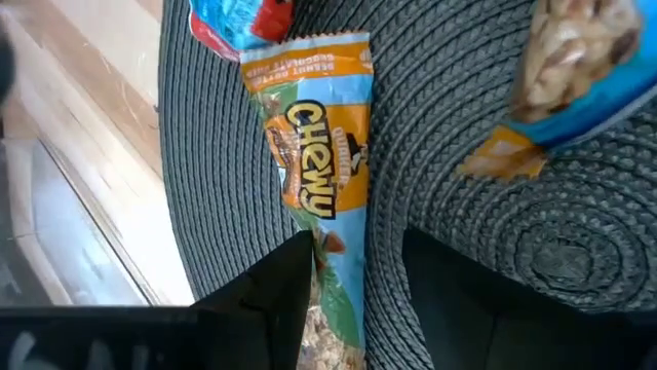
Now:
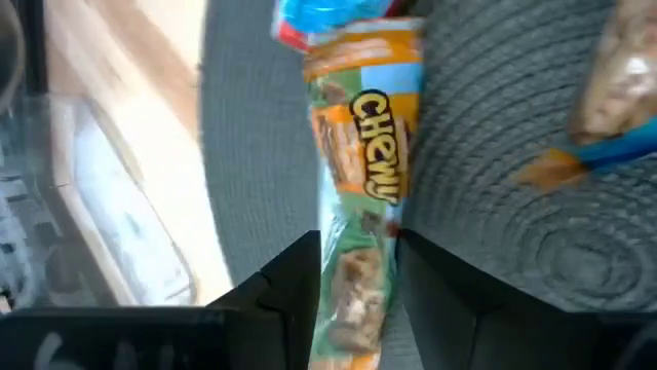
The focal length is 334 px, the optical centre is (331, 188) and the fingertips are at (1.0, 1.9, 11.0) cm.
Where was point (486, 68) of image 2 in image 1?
[433, 72]
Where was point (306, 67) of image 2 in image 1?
[248, 82]
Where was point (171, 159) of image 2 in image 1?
[133, 196]
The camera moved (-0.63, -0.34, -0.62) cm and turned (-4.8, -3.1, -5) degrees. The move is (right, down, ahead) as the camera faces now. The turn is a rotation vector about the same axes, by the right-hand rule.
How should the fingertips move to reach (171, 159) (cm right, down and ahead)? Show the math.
In image 1: (133, 196)
Lens distortion: small, but the point shifts too little to triangulate reliably
Depth ≈ 22.3 cm
Right of the camera = (x − centre x) × depth ÷ focal length = (171 − 331) × 22.3 ÷ 334 = -10.7 cm
Down from the camera = (y − centre y) × depth ÷ focal length = (159 − 188) × 22.3 ÷ 334 = -1.9 cm
From the fingertips = (right, down, depth) − fingertips = (-10.7, -1.9, 22.3) − (1.0, 1.9, 11.0) = (-11.7, -3.8, 11.3) cm
If I closed now, would that point be between the fingertips? no
